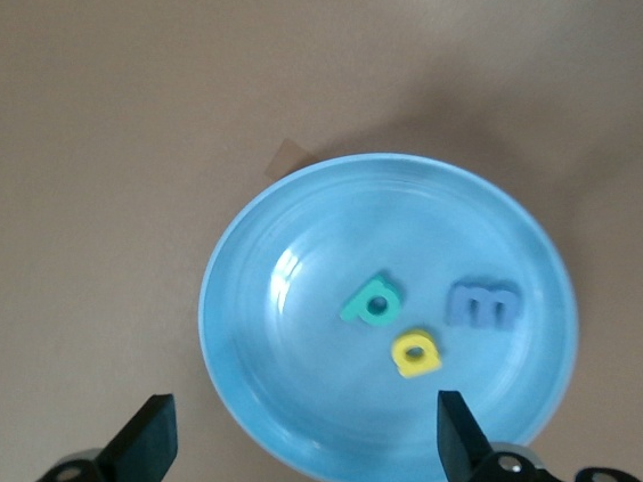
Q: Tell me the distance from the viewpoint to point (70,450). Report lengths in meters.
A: The camera is separated from point (70,450) by 0.320 meters.
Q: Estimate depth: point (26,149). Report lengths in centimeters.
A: Relative to the camera, point (26,149) sits at a depth of 26.0 centimeters.
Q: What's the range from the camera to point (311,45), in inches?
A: Point (311,45) is at a depth of 8.7 inches.
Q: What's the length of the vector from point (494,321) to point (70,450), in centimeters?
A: Point (494,321) and point (70,450) sit about 30.4 centimeters from each other.
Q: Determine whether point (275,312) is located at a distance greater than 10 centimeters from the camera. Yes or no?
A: yes
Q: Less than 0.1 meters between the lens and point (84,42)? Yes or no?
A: no
